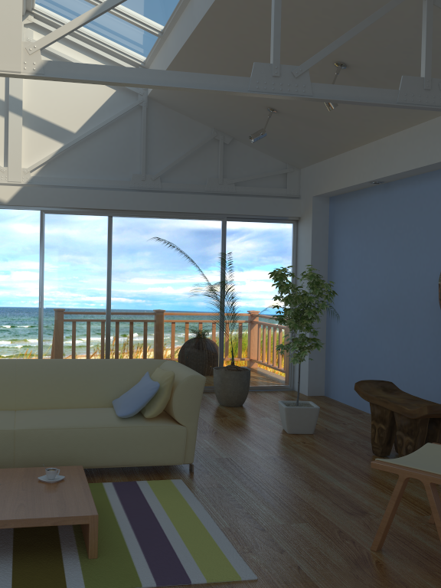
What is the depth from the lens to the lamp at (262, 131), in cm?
641.2
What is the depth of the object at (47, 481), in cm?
352.8
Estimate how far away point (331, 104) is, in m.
4.981
